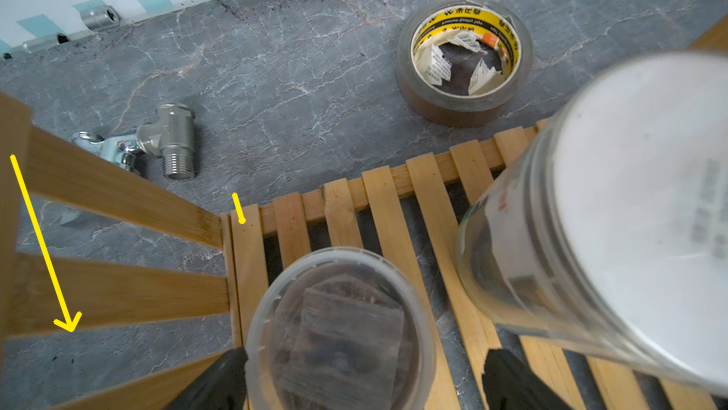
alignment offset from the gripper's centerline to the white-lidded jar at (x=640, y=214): 6.9 centimeters to the right and 5.8 centimeters up.
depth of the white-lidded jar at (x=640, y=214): 6.7 centimeters.
